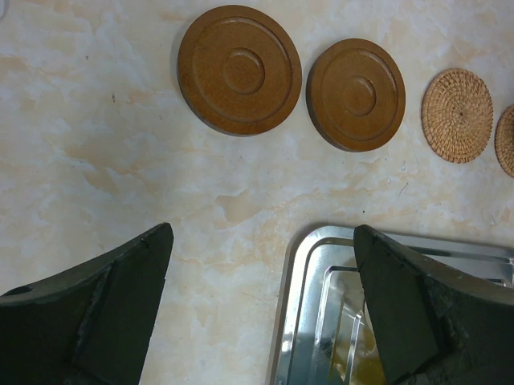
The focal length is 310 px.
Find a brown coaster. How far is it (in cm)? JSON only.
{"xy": [239, 67], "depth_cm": 26.9}
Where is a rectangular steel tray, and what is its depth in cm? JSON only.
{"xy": [320, 277], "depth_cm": 30.7}
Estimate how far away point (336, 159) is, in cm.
31.2
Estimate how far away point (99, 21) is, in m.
0.241
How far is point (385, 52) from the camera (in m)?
0.311
